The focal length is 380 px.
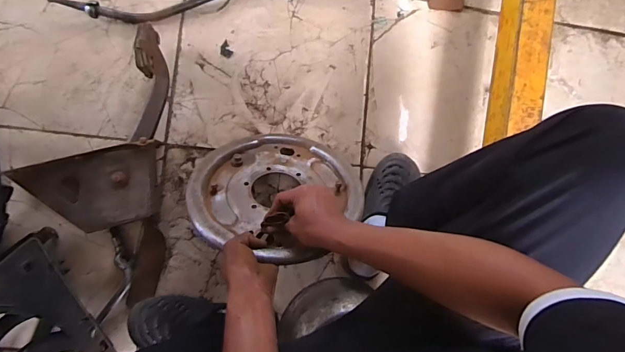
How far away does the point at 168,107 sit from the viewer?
73.6 cm

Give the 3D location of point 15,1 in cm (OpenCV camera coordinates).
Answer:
(-55.1, -32.3, 69.6)

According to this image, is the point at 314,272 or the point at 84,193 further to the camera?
the point at 314,272

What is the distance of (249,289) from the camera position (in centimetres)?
47.9

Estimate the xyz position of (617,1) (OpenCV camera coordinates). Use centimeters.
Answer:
(73.7, -42.2, 91.6)

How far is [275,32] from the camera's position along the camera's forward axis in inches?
31.05

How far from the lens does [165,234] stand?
71.0 centimetres

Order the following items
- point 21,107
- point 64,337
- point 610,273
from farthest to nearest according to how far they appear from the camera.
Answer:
point 610,273, point 21,107, point 64,337

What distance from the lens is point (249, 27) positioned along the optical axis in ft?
2.556

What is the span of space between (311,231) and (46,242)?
475 millimetres

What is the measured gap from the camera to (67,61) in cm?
71.2

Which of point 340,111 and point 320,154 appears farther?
point 340,111

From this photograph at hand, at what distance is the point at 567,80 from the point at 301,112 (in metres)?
0.626

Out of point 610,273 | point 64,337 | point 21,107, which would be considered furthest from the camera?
point 610,273

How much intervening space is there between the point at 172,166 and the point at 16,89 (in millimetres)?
304

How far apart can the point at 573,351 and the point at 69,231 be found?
28.77 inches

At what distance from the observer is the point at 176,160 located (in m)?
0.731

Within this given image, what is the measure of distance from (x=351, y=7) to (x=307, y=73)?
0.182 meters

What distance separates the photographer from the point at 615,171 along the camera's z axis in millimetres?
409

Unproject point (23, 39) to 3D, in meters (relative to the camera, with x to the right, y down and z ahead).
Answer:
(-0.535, -0.253, 0.696)

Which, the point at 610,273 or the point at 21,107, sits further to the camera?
the point at 610,273

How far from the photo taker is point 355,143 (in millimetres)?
794

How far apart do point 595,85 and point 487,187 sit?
0.621 meters
